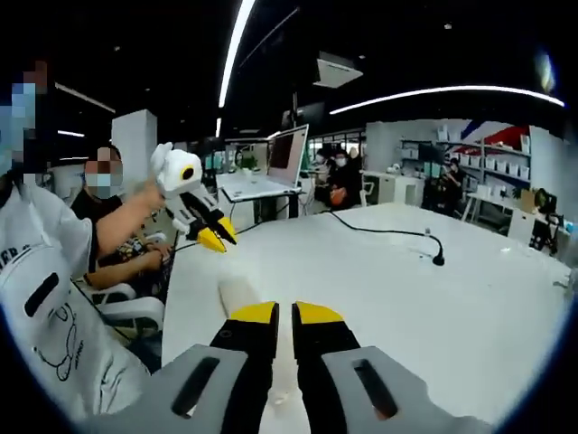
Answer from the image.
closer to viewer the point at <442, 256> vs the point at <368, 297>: point at <368, 297>
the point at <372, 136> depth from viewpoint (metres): 5.005
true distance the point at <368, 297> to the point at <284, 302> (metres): 0.151
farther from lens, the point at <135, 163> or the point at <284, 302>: point at <135, 163>
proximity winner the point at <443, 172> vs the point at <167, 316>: point at <167, 316>
